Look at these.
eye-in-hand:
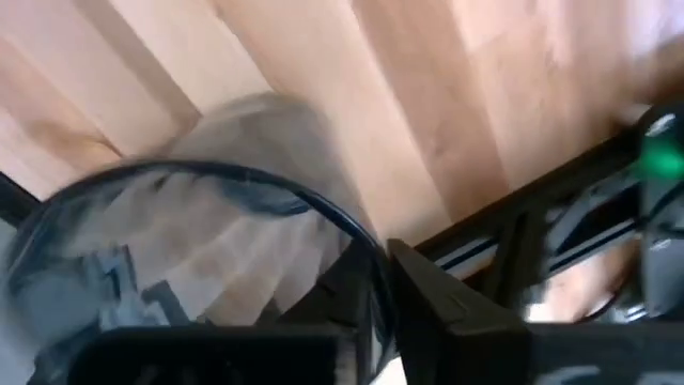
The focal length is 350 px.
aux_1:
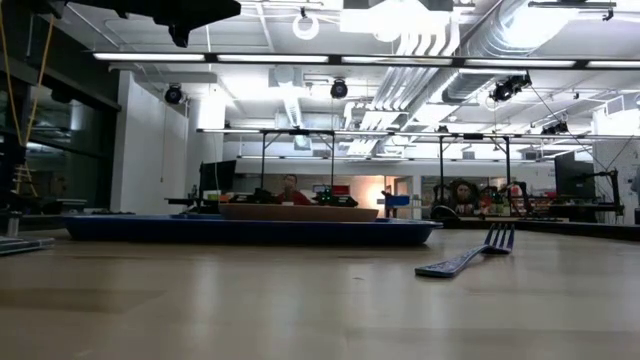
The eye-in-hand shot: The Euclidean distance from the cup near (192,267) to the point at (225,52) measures 4.7 inches.
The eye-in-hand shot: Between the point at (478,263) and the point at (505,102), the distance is 4.0 inches.
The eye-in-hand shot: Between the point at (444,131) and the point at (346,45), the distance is 2.8 inches.
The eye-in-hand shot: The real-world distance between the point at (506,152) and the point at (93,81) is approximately 8.6 inches.
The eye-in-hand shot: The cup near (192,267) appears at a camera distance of 7.8 inches.
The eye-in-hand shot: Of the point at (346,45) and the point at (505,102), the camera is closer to the point at (346,45).
